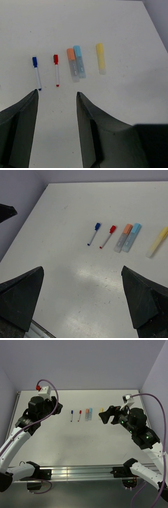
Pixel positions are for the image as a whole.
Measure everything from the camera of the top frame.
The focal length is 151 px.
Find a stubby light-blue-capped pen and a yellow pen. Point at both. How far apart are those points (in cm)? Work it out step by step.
Stubby light-blue-capped pen: pixel (79, 61), depth ≈ 51.0 cm
Yellow pen: pixel (100, 58), depth ≈ 54.2 cm
Gap across the image ≈ 8.1 cm
Depth gap = 54.2 − 51.0 = 3.2 cm
Total distance = √(gap across the image² + depth gap²) = √(8.1² + 3.2²) = 8.7 cm
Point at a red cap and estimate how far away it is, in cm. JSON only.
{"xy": [56, 59], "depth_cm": 48.4}
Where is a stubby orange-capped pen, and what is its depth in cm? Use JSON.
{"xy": [73, 65], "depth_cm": 49.8}
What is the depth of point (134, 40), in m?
0.646
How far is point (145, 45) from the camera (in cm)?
66.0
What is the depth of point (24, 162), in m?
0.100
